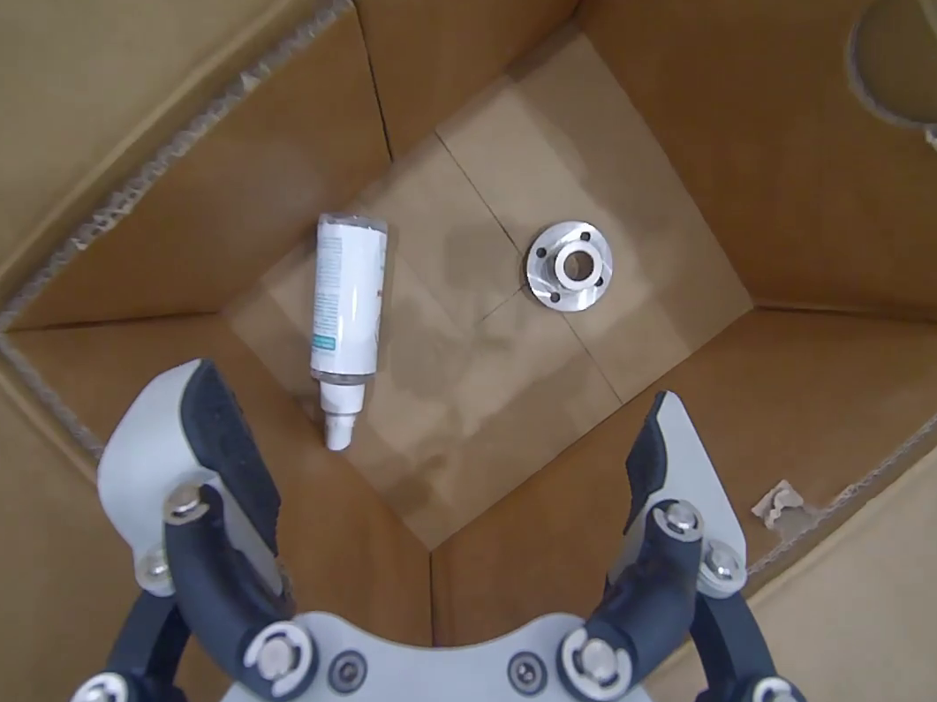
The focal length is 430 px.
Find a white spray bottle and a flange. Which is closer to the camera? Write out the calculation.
White spray bottle: at (346, 306), depth ≈ 23.5 cm
Flange: at (570, 267), depth ≈ 27.2 cm
Comparison: 23.5 < 27.2
Answer: white spray bottle
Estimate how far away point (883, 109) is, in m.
0.138
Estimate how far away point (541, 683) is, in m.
0.057
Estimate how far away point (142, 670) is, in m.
0.068
